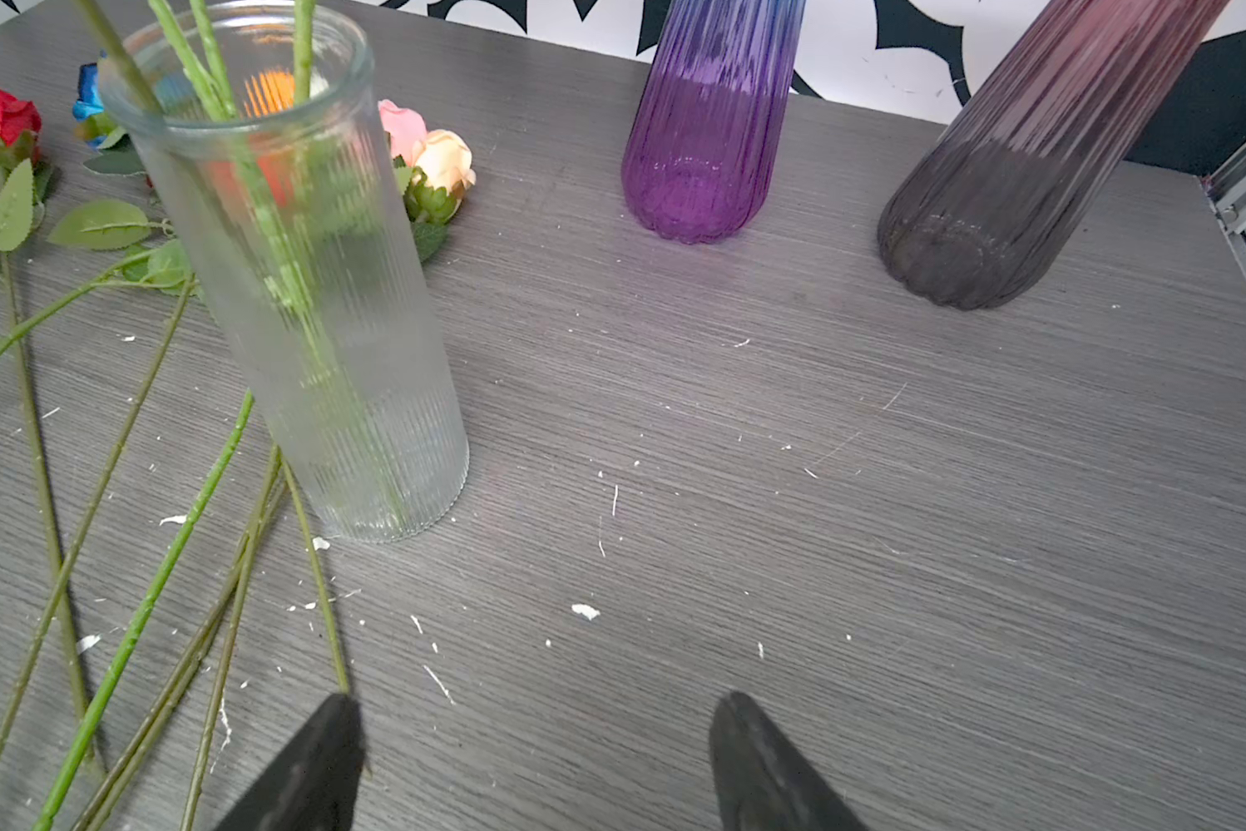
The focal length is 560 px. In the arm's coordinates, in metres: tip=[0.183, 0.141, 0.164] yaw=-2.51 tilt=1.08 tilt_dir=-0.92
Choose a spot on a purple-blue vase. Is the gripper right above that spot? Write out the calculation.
Purple-blue vase: pixel (705, 132)
Where the gripper would land: (547, 780)
Offset right in the image ≈ 0.102 m
Offset up in the image ≈ 0.316 m
Image right, in the arm's axes = (cos(yaw), sin(yaw)) = (cos(-2.51), sin(-2.51)) = (-0.807, -0.590)
Image up, in the arm's axes = (-sin(yaw), cos(yaw)) = (0.590, -0.807)
Move = offset right × image right + offset up × image up = 0.102 × (-0.807, -0.590) + 0.316 × (0.590, -0.807) = (0.104, -0.315) m
Goal = tip + move = (0.183, 0.141) + (0.104, -0.315) = (0.287, -0.174) m
Distance to move = √(0.104² + (-0.315)²) = 0.332 m
Lined up (within 0.02 m)? 0.332 ≥ 0.02, so no
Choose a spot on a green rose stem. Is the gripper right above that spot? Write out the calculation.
Green rose stem: pixel (195, 513)
Where the gripper would land: (547, 780)
Offset right in the image ≈ -0.170 m
Offset up in the image ≈ 0.103 m
Image right, in the arm's axes = (cos(yaw), sin(yaw)) = (cos(-2.51), sin(-2.51)) = (-0.807, -0.590)
Image up, in the arm's axes = (-sin(yaw), cos(yaw)) = (0.590, -0.807)
Move = offset right × image right + offset up × image up = -0.170 × (-0.807, -0.590) + 0.103 × (0.590, -0.807) = (0.198, 0.017) m
Goal = tip + move = (0.183, 0.141) + (0.198, 0.017) = (0.381, 0.158) m
Distance to move = √(0.198² + 0.017²) = 0.199 m
Lined up (within 0.02 m)? 0.199 ≥ 0.02, so no
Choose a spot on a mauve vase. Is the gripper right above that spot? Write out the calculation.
Mauve vase: pixel (988, 205)
Where the gripper would land: (547, 780)
Offset right in the image ≈ 0.262 m
Offset up in the image ≈ 0.263 m
Image right, in the arm's axes = (cos(yaw), sin(yaw)) = (cos(-2.51), sin(-2.51)) = (-0.807, -0.590)
Image up, in the arm's axes = (-sin(yaw), cos(yaw)) = (0.590, -0.807)
Move = offset right × image right + offset up × image up = 0.262 × (-0.807, -0.590) + 0.263 × (0.590, -0.807) = (-0.056, -0.367) m
Goal = tip + move = (0.183, 0.141) + (-0.056, -0.367) = (0.127, -0.226) m
Distance to move = √((-0.056)² + (-0.367)²) = 0.371 m
Lined up (within 0.02 m)? 0.371 ≥ 0.02, so no
